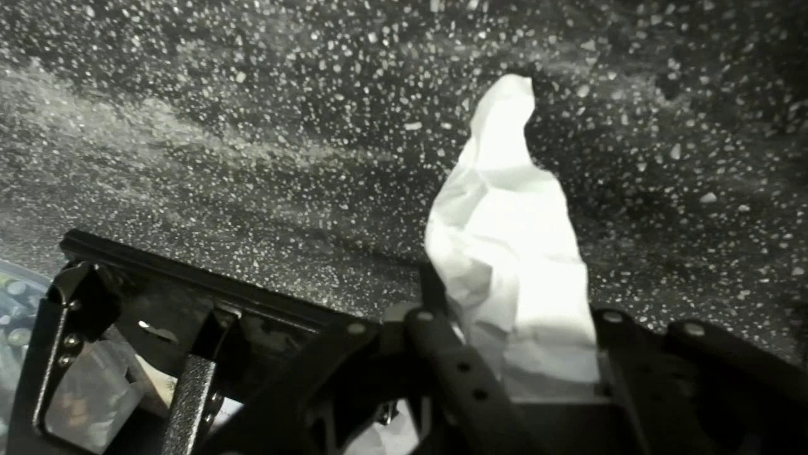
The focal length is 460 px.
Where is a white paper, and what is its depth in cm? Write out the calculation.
Pixel: (500, 242)
Opposite edges: (433, 263), (570, 222)
Apparent size = √((570 - 433)² + (263 - 222)²) = 143 px
Real size ≈ 4.1 cm
Distance from the camera = focal length · real size / apparent size = 460 · 4.1 / 143 = 13.2 cm
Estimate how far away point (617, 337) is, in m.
0.12
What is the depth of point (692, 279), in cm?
17.7
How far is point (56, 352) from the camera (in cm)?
28.5
